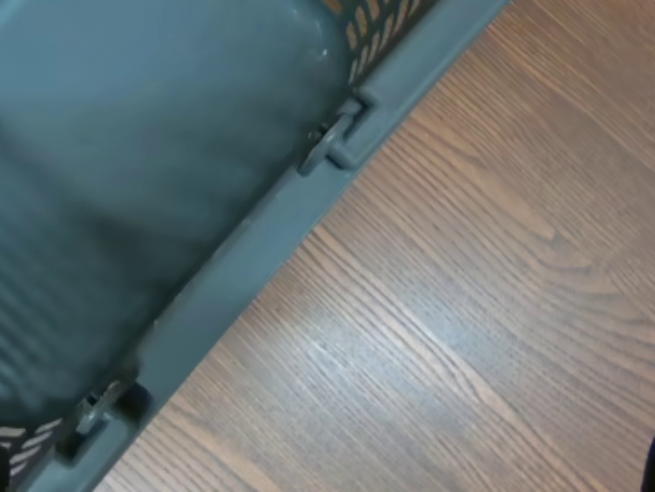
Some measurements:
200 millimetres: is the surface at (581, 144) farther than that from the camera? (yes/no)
Yes.
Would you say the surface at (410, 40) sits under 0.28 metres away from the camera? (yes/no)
Yes.
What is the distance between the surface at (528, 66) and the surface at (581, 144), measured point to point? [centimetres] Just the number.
7.5
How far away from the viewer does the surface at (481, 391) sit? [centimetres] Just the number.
45.8
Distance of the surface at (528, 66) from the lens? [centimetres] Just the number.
47.8
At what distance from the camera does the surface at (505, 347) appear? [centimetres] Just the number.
46.2
